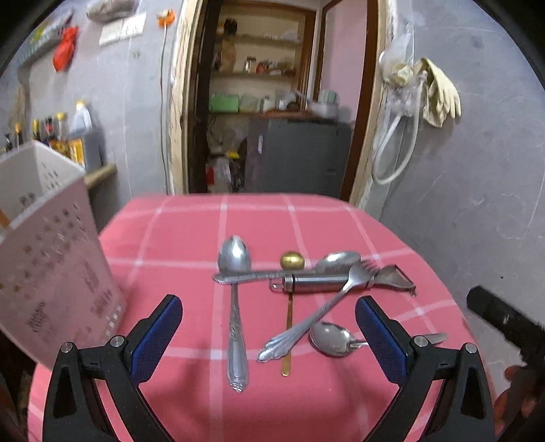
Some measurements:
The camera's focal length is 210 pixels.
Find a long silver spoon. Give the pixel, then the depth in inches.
(x=235, y=306), 7.5 in
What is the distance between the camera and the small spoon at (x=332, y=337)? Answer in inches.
6.1
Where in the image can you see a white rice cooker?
no white rice cooker in view
